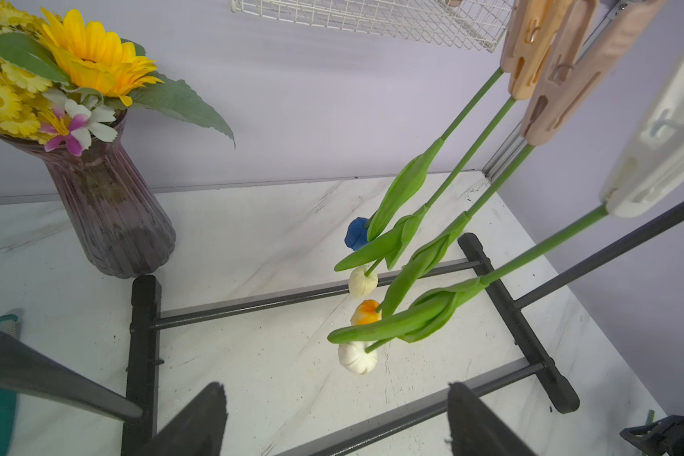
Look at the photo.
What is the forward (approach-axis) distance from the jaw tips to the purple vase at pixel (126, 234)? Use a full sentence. The forward distance from the fingertips along the tool axis to the purple vase at pixel (126, 234) is 0.236 metres.
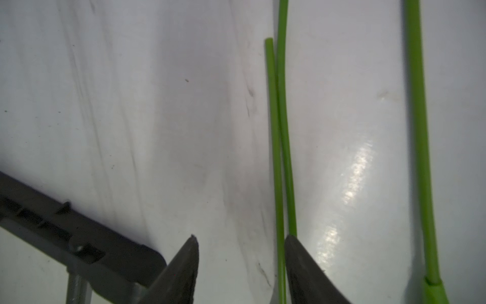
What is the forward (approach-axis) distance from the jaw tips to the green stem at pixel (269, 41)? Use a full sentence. The forward distance from the fingertips along the tool axis to the green stem at pixel (269, 41) is 0.057 metres.
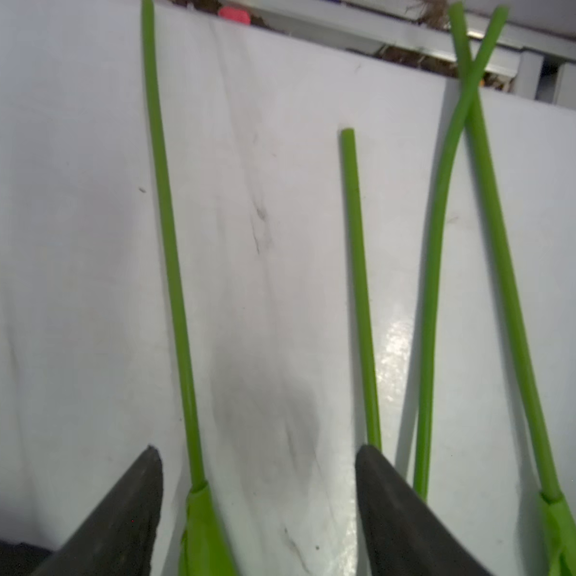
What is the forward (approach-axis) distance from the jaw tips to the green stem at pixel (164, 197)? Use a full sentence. The forward distance from the fingertips along the tool axis to the green stem at pixel (164, 197) is 0.062 metres.
